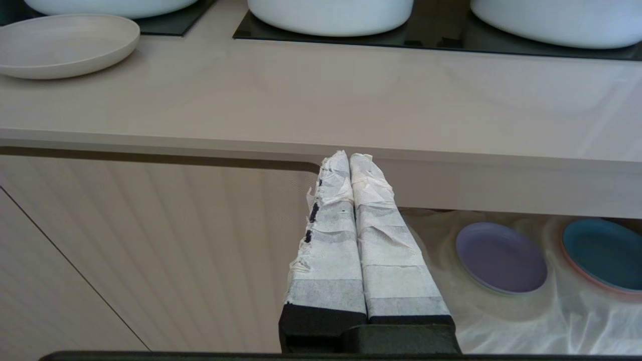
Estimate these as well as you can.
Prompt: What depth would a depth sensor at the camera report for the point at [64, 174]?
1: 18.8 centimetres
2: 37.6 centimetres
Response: 2

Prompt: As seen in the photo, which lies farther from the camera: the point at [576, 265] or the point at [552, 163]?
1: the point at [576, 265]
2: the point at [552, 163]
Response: 1

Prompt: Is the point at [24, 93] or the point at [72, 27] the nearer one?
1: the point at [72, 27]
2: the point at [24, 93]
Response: 2

